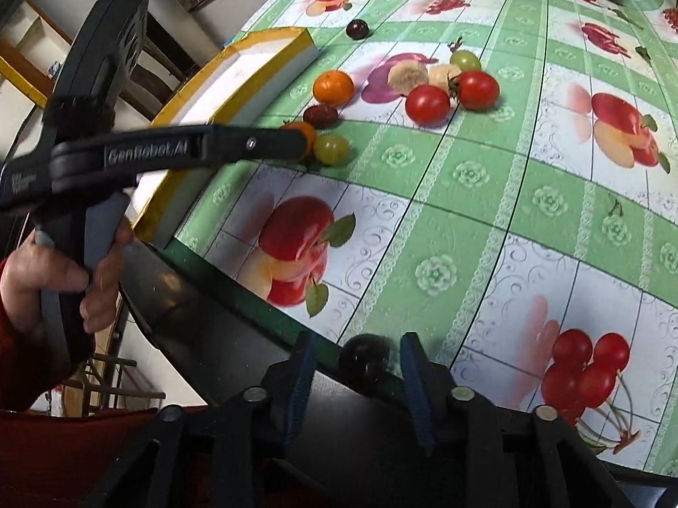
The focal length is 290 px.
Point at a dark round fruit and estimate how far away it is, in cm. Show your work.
Pixel: (363, 358)
Opposite edges: (339, 353), (384, 367)
Apparent size = sqrt((384 - 339)^2 + (367 - 353)^2) = 47 px
Physical size: about 2.3 cm
Distance = focal length * physical size / apparent size = 290 * 2.3 / 47 = 14.2 cm
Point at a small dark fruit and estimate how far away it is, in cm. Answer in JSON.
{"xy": [321, 116], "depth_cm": 21.2}
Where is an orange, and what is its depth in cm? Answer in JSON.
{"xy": [334, 86], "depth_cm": 20.7}
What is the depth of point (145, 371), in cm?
122.1
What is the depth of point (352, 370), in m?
0.134
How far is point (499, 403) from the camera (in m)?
0.120
